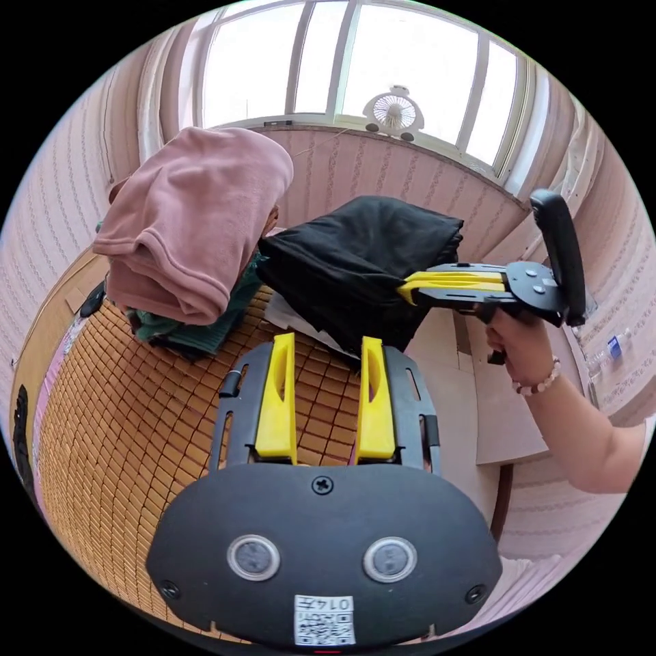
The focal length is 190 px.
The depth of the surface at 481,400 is 976 millimeters.
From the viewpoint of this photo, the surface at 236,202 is 240 millimeters away.
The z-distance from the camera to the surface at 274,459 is 61 millimeters.
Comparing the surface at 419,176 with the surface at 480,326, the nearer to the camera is the surface at 419,176.
